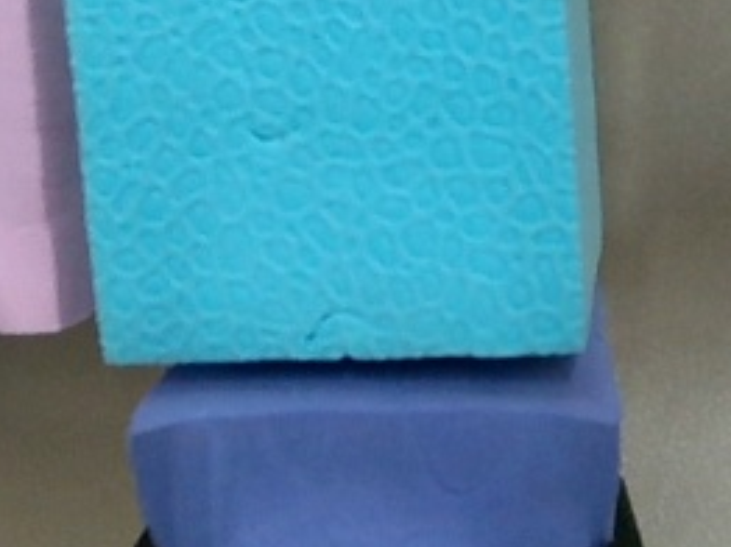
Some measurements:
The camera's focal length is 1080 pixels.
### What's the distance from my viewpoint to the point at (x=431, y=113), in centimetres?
11.9 cm

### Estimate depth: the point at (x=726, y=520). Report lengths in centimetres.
18.5 cm

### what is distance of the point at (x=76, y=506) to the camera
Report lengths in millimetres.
214 mm

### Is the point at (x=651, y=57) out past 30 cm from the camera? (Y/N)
N

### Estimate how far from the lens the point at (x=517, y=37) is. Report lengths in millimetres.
115 mm

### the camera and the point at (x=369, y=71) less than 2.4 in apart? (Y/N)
N

